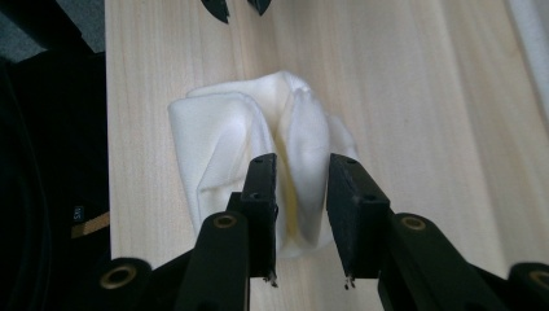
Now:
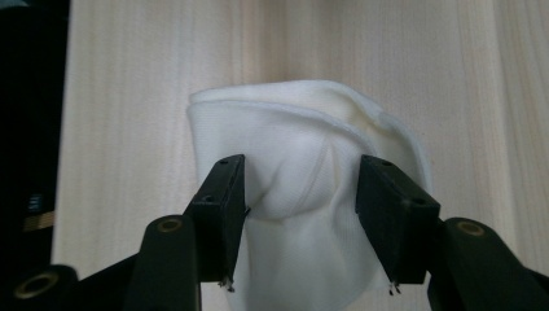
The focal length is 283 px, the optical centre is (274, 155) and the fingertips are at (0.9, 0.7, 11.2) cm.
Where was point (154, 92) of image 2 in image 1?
[177, 95]
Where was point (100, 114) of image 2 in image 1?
[136, 118]
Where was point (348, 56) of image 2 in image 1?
[327, 47]
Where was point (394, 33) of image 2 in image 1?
[361, 25]
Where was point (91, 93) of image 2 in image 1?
[127, 102]
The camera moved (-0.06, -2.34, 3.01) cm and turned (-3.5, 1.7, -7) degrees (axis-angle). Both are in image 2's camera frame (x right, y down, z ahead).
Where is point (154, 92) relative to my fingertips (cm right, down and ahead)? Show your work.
Match in image 1: (177, 95)
Lens distortion: small
Without the rotation = (177, 95) rotated by (3.5, -1.7, 7) degrees = (175, 64)
Shift in y = 64 - 92 = -28 px
Pixels from centre = 64 - 155 = -91 px
Depth = (focal length · move down - pixels from centre · move ahead) / shift = (283 · (-2.34) - (-91) · 3.01) / (-28) = (-662.22 - (-273.91)) / (-28) = -388.31 / (-28) = 13.9 cm
Right of the camera = (x - centre x) · depth / focal length = (154 - 274) · 13.9 / 283 = -5.9 cm
Down from the camera = (y - centre y) · depth / focal length = (92 - 155) · 13.9 / 283 = -3.1 cm
Offset = (right, down, depth) - fingertips = (-5.9, -3.1, 13.9) - (0.9, 0.7, 11.2) = (-6.8, -3.8, 2.7) cm
Between the fingers? no
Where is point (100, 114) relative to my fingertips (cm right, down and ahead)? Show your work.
Match in image 1: (136, 118)
Lens distortion: small
Without the rotation = (136, 118) rotated by (3.5, -1.7, 7) degrees = (131, 82)
Shift in y = 82 - 114 = -32 px
Pixels from centre = 82 - 155 = -73 px
Depth = (focal length · move down - pixels from centre · move ahead) / shift = (283 · (-2.34) - (-73) · 3.01) / (-32) = (-662.22 - (-219.73)) / (-32) = -442.49 / (-32) = 13.8 cm
Right of the camera = (x - centre x) · depth / focal length = (100 - 274) · 13.8 / 283 = -8.5 cm
Down from the camera = (y - centre y) · depth / focal length = (114 - 155) · 13.8 / 283 = -2.0 cm
Offset = (right, down, depth) - fingertips = (-8.5, -2.0, 13.8) - (0.9, 0.7, 11.2) = (-9.4, -2.7, 2.6) cm
Between the fingers? no
